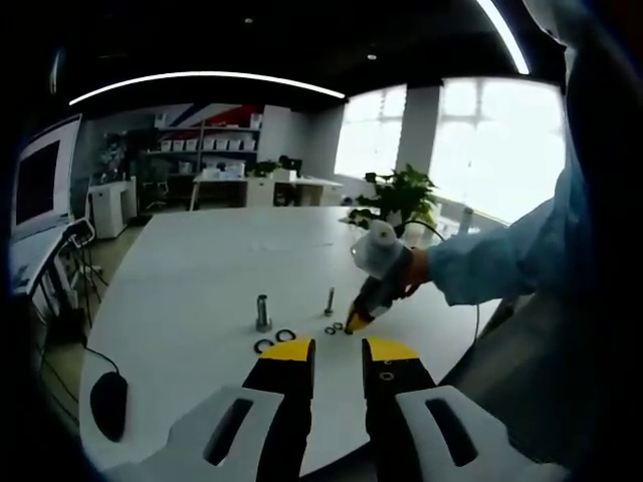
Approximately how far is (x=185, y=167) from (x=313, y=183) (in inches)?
137.78

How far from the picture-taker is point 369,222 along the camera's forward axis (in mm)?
1001

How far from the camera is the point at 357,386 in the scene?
0.262 meters

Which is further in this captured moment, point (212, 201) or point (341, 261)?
point (212, 201)

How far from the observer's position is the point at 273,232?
0.806m

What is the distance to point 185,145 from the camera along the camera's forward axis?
3.817 m

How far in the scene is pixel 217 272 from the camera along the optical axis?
1.566ft

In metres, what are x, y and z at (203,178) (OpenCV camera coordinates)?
(-1.915, -0.972, 2.557)

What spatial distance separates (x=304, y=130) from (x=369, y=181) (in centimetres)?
541.6

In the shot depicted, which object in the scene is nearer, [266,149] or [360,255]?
[360,255]

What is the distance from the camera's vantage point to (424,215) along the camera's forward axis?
3.592ft

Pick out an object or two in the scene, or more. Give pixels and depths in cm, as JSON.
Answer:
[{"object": "table", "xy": [201, 261], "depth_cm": 50.8}]

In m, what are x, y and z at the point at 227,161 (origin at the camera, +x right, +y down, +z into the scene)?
(-2.716, -2.115, 4.579)

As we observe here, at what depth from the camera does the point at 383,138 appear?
10.834 ft

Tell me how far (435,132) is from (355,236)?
2394 mm

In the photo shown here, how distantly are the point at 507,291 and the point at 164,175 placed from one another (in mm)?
5887

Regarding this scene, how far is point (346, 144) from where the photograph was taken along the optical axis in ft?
13.745
